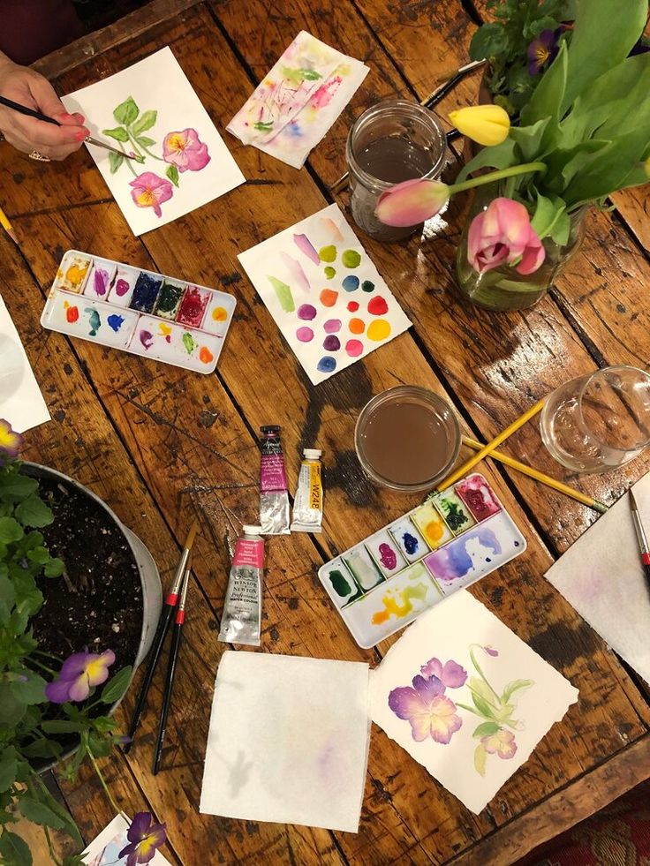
Prompt: How much distance separates the camera from the paintbrush near x=161, y=633? Tell me briefly.
Response: Roughly 810 mm from the viewpoint.

Prompt: Give me a length estimate for the white plastic paint palette near x=420, y=559. Tell me briefly.
Response: I'd put the white plastic paint palette near x=420, y=559 at 163 mm.

Prompt: Does the width of the paintbrush near x=161, y=633 exceed 20 mm?
Response: no

Prompt: Verify: width of the paper with paint dots near x=324, y=293 > 66 mm?
Response: yes

Prompt: What's your best estimate of how long the paintbrush near x=161, y=633 is? Tell me briefly.
Response: I make the paintbrush near x=161, y=633 about 199 mm.

Prompt: What does the yellow pencil near x=539, y=477 measure across? Tell me briefly.
Response: About 7 mm.

Prompt: Judging by the image, how wide do you think the white plastic paint palette near x=420, y=559 is? Tell me briefly.
Response: The white plastic paint palette near x=420, y=559: about 77 mm.

